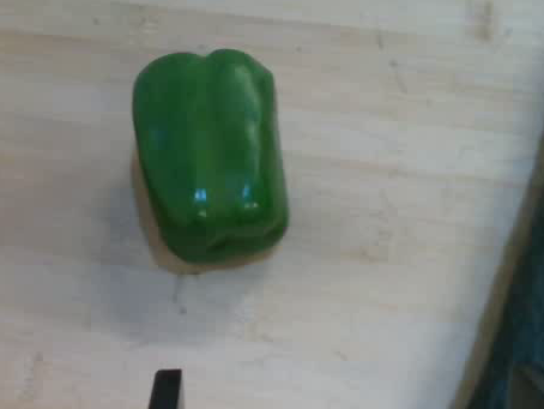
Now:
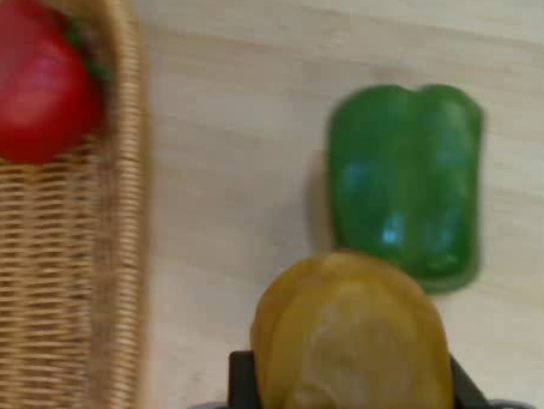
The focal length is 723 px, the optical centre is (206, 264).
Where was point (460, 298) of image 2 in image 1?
[275, 252]
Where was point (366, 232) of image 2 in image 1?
[178, 192]
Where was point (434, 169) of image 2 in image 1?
[229, 127]
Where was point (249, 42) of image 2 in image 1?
[66, 36]
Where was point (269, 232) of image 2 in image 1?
[98, 210]
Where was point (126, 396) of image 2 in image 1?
out of view
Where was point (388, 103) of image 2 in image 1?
[185, 71]
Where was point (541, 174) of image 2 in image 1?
[333, 137]
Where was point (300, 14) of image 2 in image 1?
[112, 9]
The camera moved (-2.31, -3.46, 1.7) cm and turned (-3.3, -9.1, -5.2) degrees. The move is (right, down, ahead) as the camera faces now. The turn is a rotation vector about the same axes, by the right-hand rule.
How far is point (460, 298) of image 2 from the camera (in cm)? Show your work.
Match in image 1: (275, 252)
Lens distortion: small
Without the rotation = (275, 252) rotated by (3.3, 9.1, 5.2) degrees = (397, 221)
Shift in y = 221 - 298 = -77 px
Pixels from centre = 221 - 264 = -43 px
Depth = (focal length * move down - pixels from centre * move ahead) / shift = (723 * (-3.46) - (-43) * 1.7) / (-77) = (-2501.58 - (-73.1)) / (-77) = -2428.48 / (-77) = 31.5 cm
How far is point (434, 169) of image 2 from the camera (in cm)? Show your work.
Match in image 1: (229, 127)
Lens distortion: small
Without the rotation = (229, 127) rotated by (3.3, 9.1, 5.2) degrees = (361, 88)
Shift in y = 88 - 169 = -81 px
Pixels from centre = 88 - 264 = -176 px
Depth = (focal length * move down - pixels from centre * move ahead) / shift = (723 * (-3.46) - (-176) * 1.7) / (-81) = (-2501.58 - (-299.2)) / (-81) = -2202.38 / (-81) = 27.2 cm
